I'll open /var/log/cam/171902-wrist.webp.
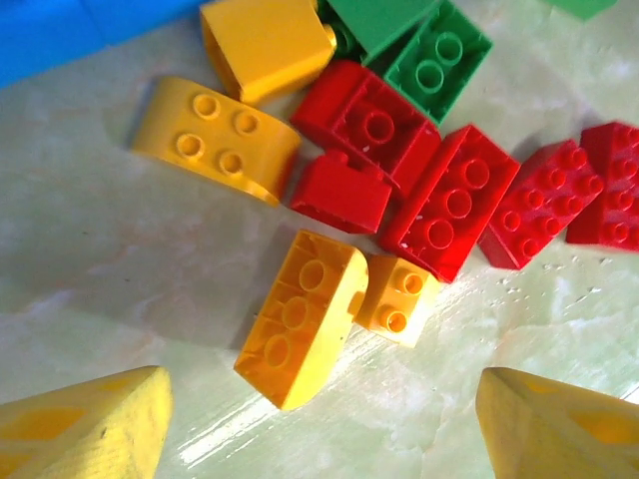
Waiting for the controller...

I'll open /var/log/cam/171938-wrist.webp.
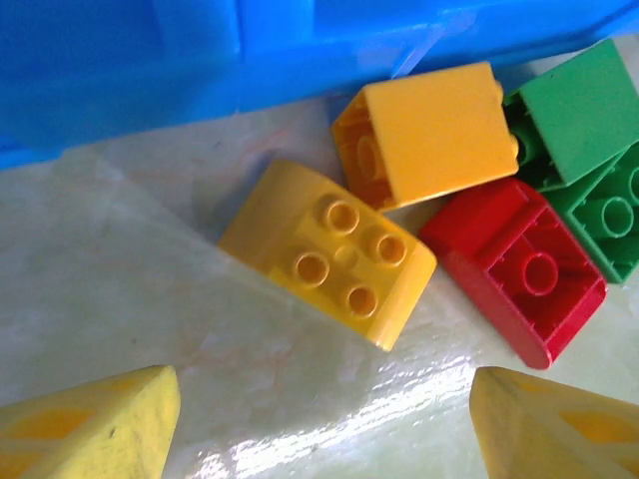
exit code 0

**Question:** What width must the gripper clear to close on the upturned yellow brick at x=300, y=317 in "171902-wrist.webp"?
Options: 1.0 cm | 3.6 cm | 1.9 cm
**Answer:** 3.6 cm

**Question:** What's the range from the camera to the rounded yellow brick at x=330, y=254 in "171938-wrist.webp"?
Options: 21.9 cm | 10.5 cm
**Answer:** 10.5 cm

